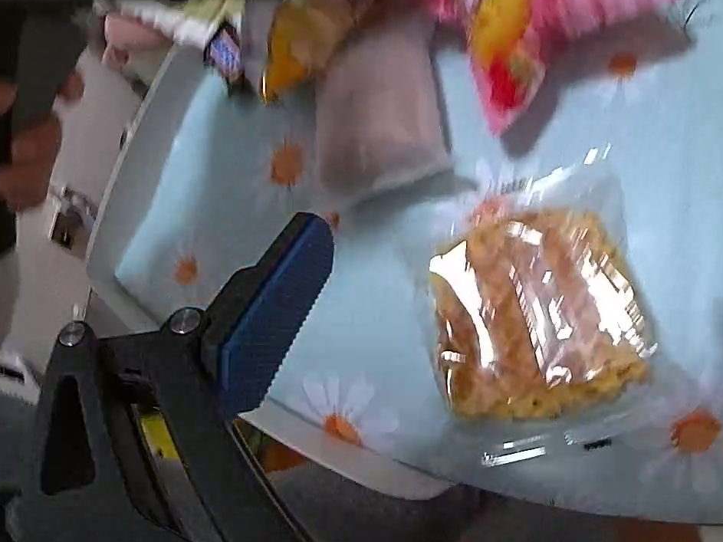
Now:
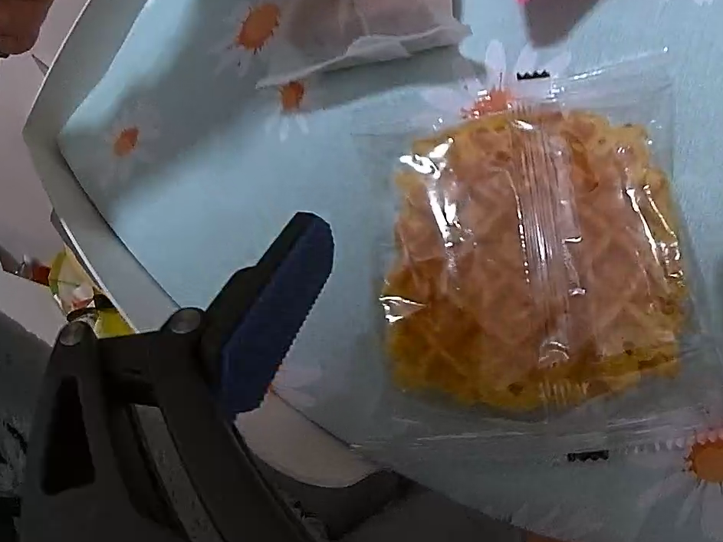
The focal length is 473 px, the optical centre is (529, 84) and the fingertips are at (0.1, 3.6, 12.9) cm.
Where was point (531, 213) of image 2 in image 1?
[527, 286]
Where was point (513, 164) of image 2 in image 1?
[509, 256]
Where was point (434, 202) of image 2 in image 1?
[459, 289]
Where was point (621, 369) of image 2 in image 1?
[605, 379]
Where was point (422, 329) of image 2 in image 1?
[467, 374]
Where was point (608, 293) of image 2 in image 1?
[588, 330]
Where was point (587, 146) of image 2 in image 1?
[559, 233]
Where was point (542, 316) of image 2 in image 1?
[546, 353]
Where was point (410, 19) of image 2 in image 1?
[415, 157]
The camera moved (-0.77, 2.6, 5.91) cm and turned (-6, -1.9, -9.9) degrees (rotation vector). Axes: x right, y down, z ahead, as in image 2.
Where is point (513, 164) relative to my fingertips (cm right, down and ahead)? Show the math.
In image 1: (509, 256)
Lens distortion: too large to triangulate
Depth by eye ≈ 13.6 cm
Right of the camera = (x - centre x) * depth / focal length = (513 - 529) * 13.6 / 473 = -0.5 cm
Down from the camera = (y - centre y) * depth / focal length = (164 - 84) * 13.6 / 473 = 2.3 cm
Offset = (right, down, depth) - fingertips = (-0.5, 2.3, 13.6) - (0.1, 3.6, 12.9) = (-0.6, -1.3, 0.7) cm
Between the fingers? maybe
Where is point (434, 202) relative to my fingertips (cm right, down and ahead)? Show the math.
In image 1: (459, 289)
Lens distortion: too large to triangulate
Depth by eye ≈ 13.4 cm
Right of the camera = (x - centre x) * depth / focal length = (434 - 529) * 13.4 / 473 = -2.7 cm
Down from the camera = (y - centre y) * depth / focal length = (202 - 84) * 13.4 / 473 = 3.3 cm
Offset = (right, down, depth) - fingertips = (-2.7, 3.3, 13.4) - (0.1, 3.6, 12.9) = (-2.8, -0.3, 0.5) cm
Between the fingers? maybe
